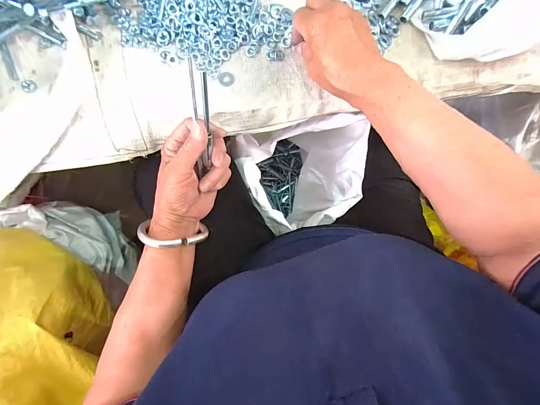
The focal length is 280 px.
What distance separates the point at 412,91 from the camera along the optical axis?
274 millimetres

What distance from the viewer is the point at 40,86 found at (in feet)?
1.119

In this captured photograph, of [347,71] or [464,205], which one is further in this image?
[347,71]

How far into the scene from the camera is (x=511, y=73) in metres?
0.379

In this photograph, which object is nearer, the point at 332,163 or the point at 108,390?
the point at 108,390

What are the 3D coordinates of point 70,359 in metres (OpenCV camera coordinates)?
(-0.239, 0.187, 0.335)

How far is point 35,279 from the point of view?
389 mm

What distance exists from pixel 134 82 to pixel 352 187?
0.382m

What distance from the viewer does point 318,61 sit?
30.4 cm

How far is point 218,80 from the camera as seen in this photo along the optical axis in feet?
1.176

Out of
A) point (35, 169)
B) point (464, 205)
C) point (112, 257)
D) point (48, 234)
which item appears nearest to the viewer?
point (464, 205)

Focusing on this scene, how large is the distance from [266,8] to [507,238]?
0.373 m

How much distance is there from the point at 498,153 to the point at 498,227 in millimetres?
66

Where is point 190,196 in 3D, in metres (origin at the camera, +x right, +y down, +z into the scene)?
(-0.092, -0.007, 0.322)

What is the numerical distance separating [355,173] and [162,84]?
1.128 feet

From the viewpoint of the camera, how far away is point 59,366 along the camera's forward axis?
32.9 centimetres

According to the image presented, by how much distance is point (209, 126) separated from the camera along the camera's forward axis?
0.987 feet

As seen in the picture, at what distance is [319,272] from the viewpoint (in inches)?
10.81

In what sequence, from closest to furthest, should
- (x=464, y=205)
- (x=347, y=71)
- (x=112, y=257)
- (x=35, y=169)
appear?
(x=464, y=205) < (x=347, y=71) < (x=35, y=169) < (x=112, y=257)

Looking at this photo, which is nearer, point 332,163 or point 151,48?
point 151,48

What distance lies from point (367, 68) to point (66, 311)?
0.482 meters

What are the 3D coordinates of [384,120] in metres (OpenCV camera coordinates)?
(0.117, -0.084, 0.287)
